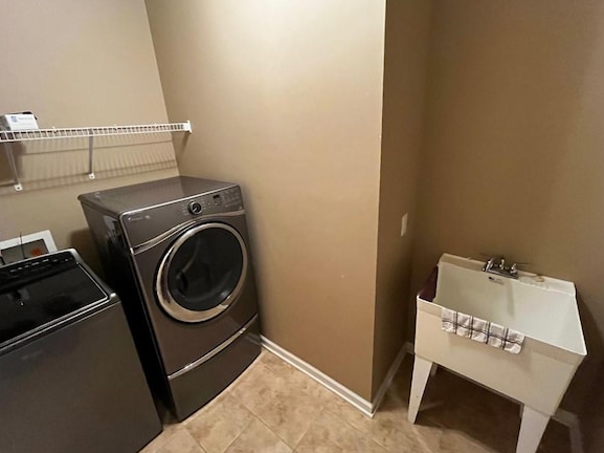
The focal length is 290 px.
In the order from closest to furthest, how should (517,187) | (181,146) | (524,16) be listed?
(524,16) → (517,187) → (181,146)

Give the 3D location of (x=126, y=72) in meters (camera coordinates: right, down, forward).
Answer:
(-1.02, -0.89, 1.63)

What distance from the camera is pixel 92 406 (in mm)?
1134

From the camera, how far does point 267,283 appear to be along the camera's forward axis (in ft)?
5.61

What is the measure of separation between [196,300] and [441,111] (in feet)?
4.77

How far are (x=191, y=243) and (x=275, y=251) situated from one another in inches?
17.0

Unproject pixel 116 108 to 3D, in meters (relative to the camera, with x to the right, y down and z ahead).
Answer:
(-1.07, -0.68, 1.63)

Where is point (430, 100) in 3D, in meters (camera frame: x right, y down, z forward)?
(0.59, -0.58, 1.30)

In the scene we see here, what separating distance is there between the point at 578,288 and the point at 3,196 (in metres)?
2.61

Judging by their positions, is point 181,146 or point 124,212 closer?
point 124,212

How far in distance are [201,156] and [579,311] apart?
2.02 m

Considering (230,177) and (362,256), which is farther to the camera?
(230,177)

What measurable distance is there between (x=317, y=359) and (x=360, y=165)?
3.73ft

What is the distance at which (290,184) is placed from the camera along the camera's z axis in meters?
1.33

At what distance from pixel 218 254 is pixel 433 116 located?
1.26 metres

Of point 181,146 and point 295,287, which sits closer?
point 295,287

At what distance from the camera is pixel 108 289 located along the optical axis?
3.72ft

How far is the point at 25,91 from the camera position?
133cm

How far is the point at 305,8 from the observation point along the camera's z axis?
1.03 metres

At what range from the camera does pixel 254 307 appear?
1.75 metres

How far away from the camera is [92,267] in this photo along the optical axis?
5.66ft

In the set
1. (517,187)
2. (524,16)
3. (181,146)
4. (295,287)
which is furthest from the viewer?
(181,146)

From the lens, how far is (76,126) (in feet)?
4.95
